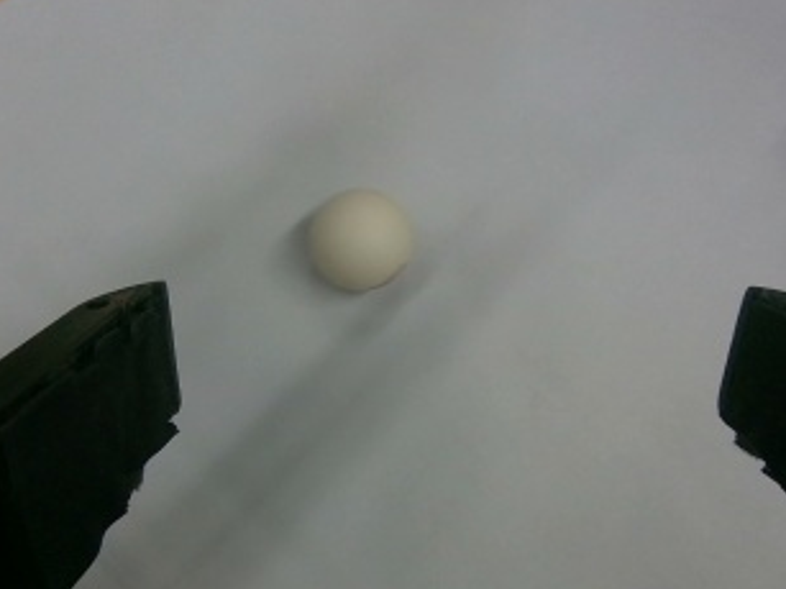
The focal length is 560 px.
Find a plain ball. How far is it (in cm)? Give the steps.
Position in the image: (362, 226)
Opposite edges: (311, 240), (413, 240)
Size in the image = 413 - 311 = 102 px
Physical size: about 3.9 cm
Distance = focal length * physical size / size in the image = 560 * 3.9 / 102 = 21.4 cm
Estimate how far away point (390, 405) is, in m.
0.224
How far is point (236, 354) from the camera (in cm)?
22.3
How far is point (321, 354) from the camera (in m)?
0.227
